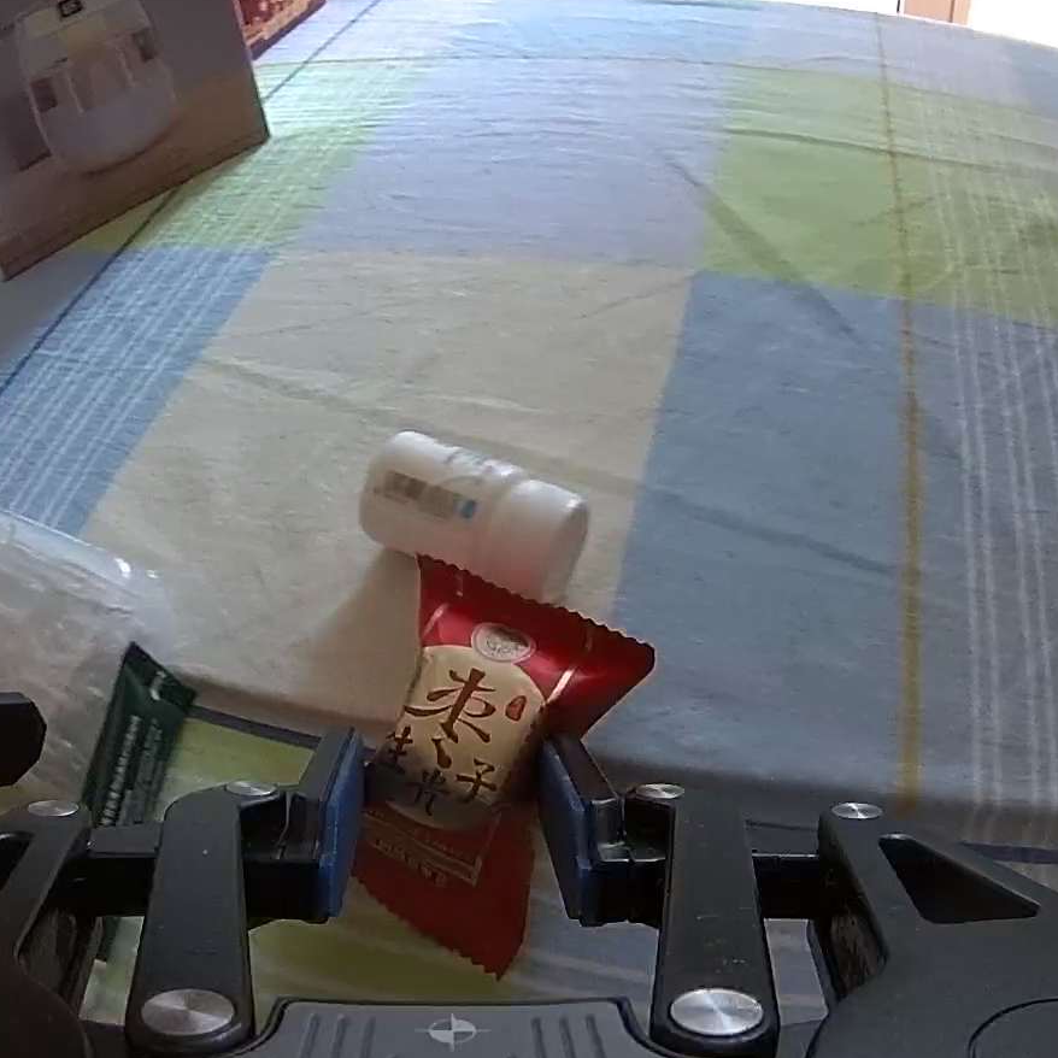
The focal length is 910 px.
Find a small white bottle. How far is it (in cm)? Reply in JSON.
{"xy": [429, 499], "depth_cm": 19.3}
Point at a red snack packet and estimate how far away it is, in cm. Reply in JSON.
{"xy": [510, 672], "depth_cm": 13.2}
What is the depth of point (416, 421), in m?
0.24
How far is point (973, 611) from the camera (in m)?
0.18
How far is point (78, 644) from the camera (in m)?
0.18
